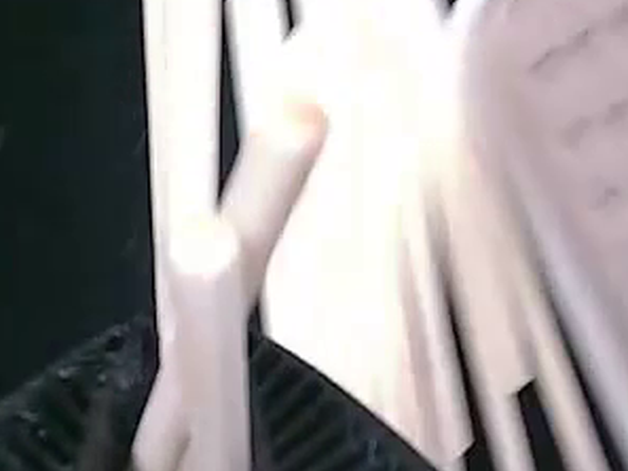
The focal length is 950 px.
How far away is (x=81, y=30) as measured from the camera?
222mm

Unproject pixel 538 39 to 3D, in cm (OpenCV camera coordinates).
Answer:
(4.7, -4.1, 20.2)

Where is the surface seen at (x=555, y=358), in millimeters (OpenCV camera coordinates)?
(59, 30, 237)

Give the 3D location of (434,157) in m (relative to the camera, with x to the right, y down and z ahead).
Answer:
(0.029, -0.019, 0.233)

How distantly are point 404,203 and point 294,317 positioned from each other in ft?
0.126

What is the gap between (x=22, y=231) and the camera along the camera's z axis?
215mm

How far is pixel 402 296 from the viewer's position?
0.230m

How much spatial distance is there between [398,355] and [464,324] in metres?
0.018

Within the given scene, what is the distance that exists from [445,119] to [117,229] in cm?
8.3

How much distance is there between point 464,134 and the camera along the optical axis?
235 millimetres

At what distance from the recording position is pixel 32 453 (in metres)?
0.102

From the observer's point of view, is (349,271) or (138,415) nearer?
(138,415)

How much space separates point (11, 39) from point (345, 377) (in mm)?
111

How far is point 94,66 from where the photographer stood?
0.726ft

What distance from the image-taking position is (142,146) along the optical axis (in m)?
0.222

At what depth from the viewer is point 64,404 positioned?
110mm

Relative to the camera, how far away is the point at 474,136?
9.26 inches

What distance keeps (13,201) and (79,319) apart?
1.22 inches

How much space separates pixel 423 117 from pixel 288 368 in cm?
12.3

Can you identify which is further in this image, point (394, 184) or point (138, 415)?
point (394, 184)
